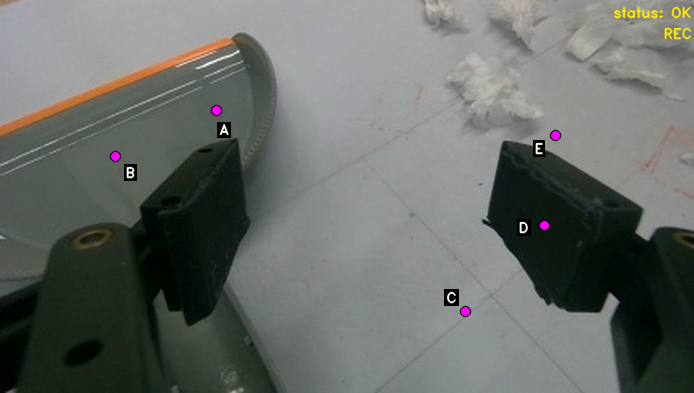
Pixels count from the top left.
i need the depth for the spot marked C 14.7 cm
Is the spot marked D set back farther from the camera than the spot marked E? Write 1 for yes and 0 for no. 0
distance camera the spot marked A 21.4 cm
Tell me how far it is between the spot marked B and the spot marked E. 24.6 cm
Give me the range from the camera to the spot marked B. 19.6 cm
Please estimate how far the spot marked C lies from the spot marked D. 7.4 cm
